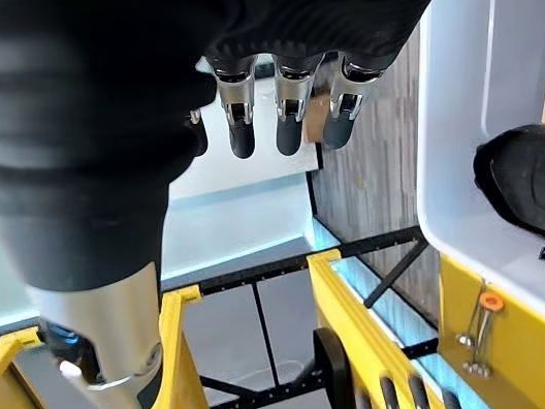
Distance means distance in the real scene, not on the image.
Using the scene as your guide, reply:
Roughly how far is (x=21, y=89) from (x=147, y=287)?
0.045 metres

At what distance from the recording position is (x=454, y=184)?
0.440 metres

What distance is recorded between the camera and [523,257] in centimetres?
37.8

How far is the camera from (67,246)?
0.062 metres

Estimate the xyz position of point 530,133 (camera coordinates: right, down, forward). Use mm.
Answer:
(279, -77, 354)

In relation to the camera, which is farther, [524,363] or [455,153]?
[524,363]

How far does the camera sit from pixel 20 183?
5.6cm

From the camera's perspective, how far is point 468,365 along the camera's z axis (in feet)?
2.629

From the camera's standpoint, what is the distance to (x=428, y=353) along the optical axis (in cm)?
93.0

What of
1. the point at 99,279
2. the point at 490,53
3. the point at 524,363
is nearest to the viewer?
the point at 99,279

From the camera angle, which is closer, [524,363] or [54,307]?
[54,307]

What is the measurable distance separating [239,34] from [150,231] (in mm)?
48

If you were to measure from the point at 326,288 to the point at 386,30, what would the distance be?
0.645 m

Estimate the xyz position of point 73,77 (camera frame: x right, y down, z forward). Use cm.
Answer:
(-2.9, -1.9, 4.8)

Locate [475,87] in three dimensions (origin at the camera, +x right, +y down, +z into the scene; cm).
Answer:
(24.6, -14.2, 39.6)

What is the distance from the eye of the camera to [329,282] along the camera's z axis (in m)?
0.679

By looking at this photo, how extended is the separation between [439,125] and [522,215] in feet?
0.460

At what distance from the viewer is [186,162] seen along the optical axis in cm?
6.9

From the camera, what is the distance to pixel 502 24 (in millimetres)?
370

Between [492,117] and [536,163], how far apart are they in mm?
94

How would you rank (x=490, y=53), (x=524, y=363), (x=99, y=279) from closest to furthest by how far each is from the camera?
(x=99, y=279)
(x=490, y=53)
(x=524, y=363)

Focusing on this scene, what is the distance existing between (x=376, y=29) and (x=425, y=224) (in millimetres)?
428

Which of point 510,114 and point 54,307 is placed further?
point 510,114
